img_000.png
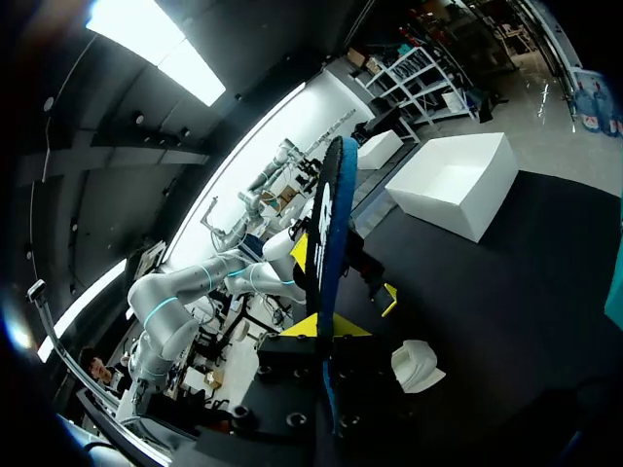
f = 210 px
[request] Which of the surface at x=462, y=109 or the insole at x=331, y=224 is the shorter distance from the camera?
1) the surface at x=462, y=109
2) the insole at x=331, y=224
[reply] 2)
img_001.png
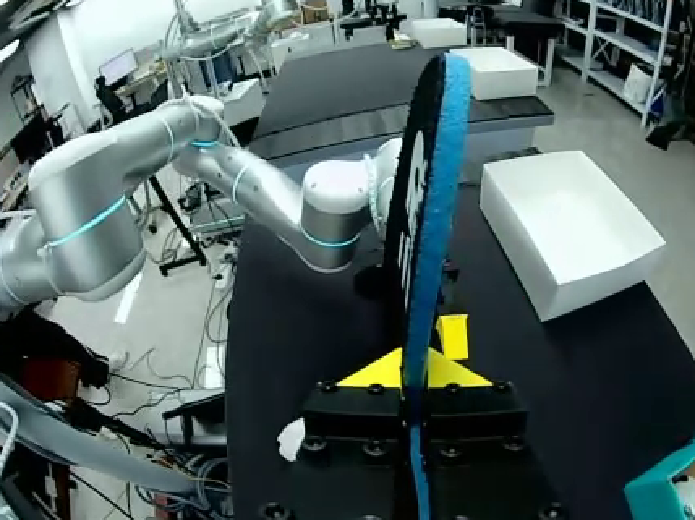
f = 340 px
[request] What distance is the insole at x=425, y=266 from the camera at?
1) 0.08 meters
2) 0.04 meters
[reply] 1)
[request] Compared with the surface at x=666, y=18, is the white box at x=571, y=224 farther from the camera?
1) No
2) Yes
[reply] 1)
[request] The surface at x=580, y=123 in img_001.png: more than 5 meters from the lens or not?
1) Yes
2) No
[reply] 2)
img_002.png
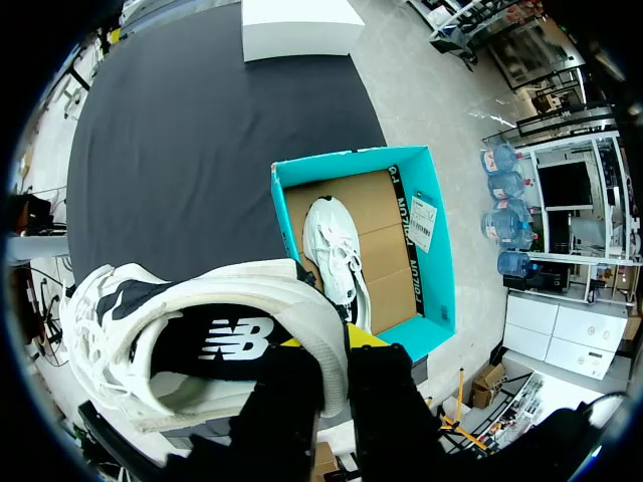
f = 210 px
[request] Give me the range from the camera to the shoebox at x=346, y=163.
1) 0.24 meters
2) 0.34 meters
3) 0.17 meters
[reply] 2)
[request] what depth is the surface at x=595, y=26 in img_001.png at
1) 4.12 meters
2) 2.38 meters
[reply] 2)
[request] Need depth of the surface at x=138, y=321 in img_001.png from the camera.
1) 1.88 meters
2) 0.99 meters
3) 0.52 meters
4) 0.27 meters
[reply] 1)
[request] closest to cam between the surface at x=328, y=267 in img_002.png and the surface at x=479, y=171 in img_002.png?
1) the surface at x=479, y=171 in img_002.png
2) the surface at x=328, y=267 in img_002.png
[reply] 2)
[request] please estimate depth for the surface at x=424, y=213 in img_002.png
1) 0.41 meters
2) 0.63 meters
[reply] 1)
